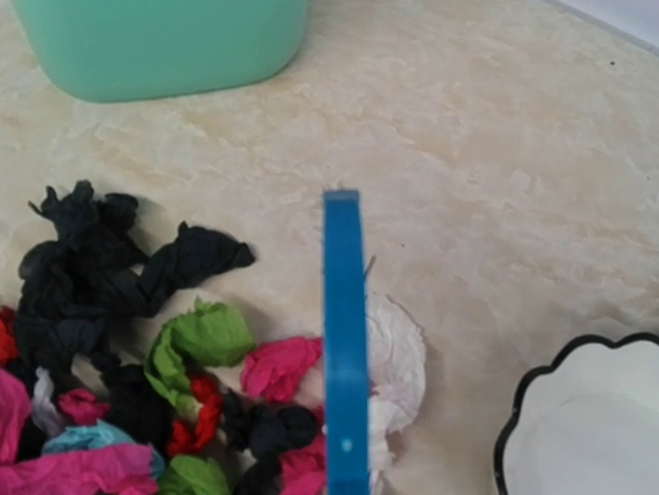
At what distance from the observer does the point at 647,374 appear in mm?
264

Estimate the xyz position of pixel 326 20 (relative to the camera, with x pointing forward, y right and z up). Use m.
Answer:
(0.427, -0.003, 0.170)

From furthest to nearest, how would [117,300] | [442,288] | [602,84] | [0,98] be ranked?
1. [602,84]
2. [0,98]
3. [442,288]
4. [117,300]

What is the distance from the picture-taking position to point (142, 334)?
0.948ft

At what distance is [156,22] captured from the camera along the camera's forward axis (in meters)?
0.313

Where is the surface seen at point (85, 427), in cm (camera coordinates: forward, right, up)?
(22.3, -9.8, -7.2)

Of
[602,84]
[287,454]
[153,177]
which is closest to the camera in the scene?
[287,454]

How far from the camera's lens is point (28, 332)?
25.2 centimetres

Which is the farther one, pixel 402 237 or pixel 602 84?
pixel 602 84

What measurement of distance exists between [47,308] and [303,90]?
214mm

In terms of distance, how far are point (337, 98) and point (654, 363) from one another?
0.249m

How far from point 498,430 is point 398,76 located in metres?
0.244

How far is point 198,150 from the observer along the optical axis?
0.353 metres

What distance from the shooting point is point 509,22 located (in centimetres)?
44.4

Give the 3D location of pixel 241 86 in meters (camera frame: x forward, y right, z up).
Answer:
(0.384, -0.059, 0.107)

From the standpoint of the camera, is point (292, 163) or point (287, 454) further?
point (292, 163)

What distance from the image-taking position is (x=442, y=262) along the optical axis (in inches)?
12.77

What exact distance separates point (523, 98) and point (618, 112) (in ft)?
0.246

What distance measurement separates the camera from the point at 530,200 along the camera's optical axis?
0.351 metres

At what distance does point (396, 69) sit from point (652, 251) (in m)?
0.209

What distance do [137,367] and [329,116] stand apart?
200 millimetres

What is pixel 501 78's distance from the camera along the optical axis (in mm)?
408

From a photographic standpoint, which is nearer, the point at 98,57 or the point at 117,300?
the point at 117,300
